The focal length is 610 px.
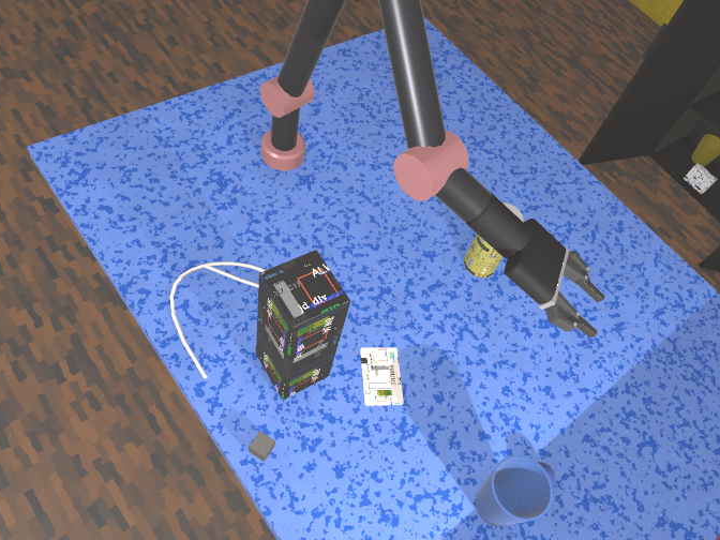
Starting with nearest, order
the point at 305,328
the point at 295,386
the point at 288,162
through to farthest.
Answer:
the point at 305,328 → the point at 295,386 → the point at 288,162

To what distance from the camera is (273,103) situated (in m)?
0.92

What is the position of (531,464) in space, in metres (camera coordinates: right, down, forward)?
(0.208, 0.235, 0.729)

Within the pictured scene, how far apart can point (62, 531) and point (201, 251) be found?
2.473 feet

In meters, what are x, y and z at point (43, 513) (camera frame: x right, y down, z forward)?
(-0.643, 0.496, 1.288)

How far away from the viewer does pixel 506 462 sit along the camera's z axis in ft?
2.40

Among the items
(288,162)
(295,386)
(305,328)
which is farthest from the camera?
(288,162)

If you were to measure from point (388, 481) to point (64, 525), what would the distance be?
0.84 m

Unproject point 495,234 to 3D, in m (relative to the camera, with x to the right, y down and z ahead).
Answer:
(0.146, -0.039, 0.654)

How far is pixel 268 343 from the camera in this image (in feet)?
2.50

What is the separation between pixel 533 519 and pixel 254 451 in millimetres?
340

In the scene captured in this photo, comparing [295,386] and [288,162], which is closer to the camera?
[295,386]

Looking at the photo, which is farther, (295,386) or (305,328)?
(295,386)

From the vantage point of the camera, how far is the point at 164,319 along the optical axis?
0.85 meters

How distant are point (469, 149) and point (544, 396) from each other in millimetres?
485

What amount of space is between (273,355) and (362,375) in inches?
5.89

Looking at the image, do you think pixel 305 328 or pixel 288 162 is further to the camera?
pixel 288 162

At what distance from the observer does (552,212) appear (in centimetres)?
107.9

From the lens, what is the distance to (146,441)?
4.571 feet

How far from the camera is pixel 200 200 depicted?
0.97 meters

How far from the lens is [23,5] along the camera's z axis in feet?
6.82

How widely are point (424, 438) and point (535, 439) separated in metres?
0.16

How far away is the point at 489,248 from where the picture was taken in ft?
2.98
